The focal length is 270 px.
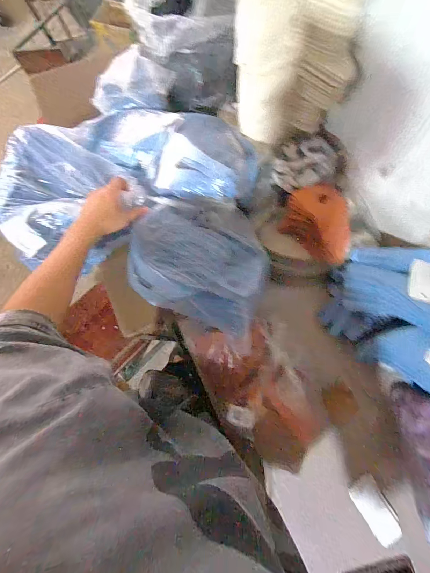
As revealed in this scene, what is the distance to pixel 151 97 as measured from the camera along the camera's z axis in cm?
71.0

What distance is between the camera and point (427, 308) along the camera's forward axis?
19.69 inches

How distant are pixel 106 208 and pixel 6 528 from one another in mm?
457

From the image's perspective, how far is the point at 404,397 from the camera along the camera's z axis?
0.611 m

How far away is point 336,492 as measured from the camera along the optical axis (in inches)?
25.18

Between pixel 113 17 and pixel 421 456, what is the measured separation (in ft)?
8.400

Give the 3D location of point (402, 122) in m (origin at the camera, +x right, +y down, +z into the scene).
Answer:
(0.354, -0.310, 0.437)

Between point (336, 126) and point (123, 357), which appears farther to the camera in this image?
point (123, 357)

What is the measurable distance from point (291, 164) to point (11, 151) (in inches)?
26.97

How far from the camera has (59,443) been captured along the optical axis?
229mm

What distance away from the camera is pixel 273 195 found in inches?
26.07

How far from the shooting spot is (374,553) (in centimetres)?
61.1

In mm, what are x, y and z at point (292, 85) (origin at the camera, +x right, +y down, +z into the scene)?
(169, -437, 515)

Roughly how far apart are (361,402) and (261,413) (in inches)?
10.76

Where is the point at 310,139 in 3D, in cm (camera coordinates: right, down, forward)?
(24.0, -37.2, 60.9)

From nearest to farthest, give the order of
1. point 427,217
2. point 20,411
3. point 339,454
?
point 20,411 → point 427,217 → point 339,454

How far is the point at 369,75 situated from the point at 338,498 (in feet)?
2.973

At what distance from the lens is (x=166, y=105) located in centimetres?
72.7

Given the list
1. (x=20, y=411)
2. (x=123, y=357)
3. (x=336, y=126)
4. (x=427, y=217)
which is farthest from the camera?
(x=123, y=357)

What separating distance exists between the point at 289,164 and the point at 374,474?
756 millimetres

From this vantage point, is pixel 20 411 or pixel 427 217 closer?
pixel 20 411

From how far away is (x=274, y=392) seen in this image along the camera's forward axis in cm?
58.4

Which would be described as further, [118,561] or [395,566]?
[395,566]
